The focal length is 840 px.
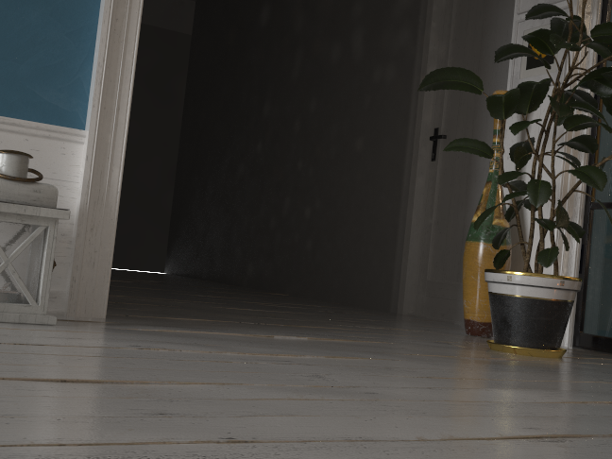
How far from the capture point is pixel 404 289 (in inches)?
203

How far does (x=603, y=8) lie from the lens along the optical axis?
376 centimetres

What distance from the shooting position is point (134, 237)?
8.95 m

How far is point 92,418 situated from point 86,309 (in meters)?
1.61

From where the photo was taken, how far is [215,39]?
27.9ft

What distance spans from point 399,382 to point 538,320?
1239mm

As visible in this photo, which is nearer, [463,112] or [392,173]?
[463,112]

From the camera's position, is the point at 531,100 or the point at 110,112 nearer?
the point at 110,112

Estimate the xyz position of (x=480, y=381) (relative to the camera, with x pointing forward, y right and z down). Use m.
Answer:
(2.05, 0.43, 0.37)

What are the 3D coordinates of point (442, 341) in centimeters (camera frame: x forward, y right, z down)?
(321, 53, 43)

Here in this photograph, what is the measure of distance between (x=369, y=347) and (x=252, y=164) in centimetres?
480

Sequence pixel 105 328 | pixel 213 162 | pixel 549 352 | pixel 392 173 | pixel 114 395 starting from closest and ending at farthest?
pixel 114 395 < pixel 105 328 < pixel 549 352 < pixel 392 173 < pixel 213 162

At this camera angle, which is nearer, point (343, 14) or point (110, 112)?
point (110, 112)

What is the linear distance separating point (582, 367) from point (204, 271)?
222 inches

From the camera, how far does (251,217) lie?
23.7ft

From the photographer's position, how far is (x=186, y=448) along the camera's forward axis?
1.04m

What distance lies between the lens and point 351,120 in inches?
232

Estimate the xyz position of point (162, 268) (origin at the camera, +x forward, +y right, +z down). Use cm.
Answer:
(909, -154, 42)

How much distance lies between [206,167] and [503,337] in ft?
18.6

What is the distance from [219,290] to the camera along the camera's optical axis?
5.95 meters

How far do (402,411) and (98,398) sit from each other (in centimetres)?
52

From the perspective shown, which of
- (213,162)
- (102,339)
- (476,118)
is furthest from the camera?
(213,162)

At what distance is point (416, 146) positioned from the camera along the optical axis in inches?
205
